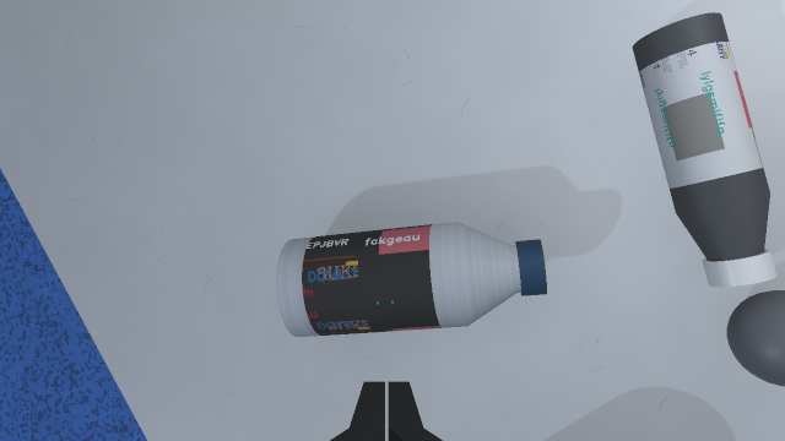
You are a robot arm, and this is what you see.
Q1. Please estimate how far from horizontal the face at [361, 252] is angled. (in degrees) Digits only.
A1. 38

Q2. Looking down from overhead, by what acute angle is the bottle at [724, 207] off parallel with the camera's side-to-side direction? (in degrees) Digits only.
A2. 77

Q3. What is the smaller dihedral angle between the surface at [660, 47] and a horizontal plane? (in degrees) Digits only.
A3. 43

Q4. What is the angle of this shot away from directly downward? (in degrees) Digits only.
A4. 12

